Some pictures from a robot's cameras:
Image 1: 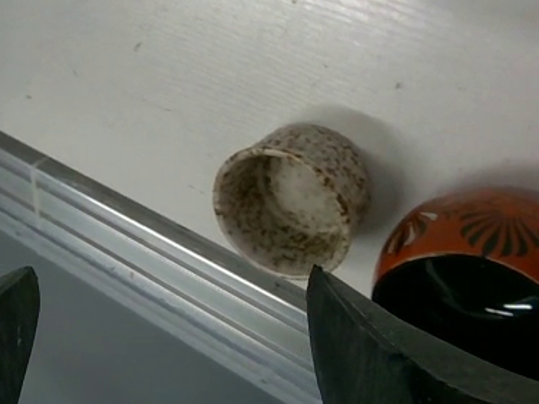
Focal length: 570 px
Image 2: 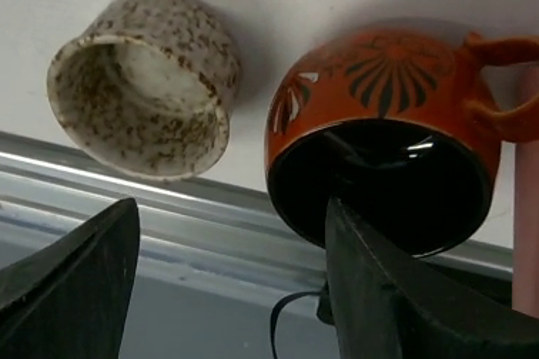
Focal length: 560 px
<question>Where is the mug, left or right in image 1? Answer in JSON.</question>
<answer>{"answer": "right"}</answer>
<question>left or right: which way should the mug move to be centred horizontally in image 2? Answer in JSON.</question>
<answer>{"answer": "left"}</answer>
